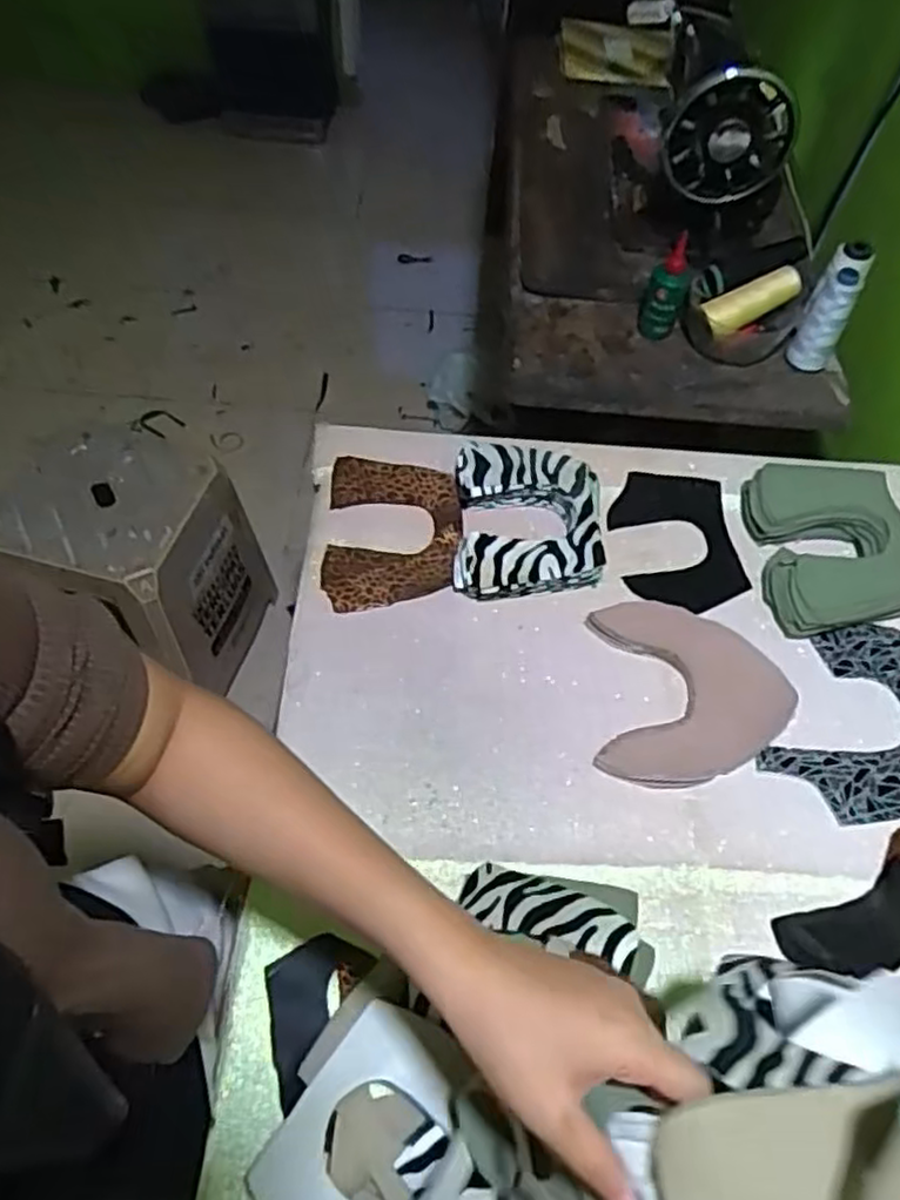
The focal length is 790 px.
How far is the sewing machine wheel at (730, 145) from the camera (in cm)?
85.4
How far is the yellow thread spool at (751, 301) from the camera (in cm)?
88.1
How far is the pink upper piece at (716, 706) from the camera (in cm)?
66.6
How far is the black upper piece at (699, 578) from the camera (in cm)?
76.2
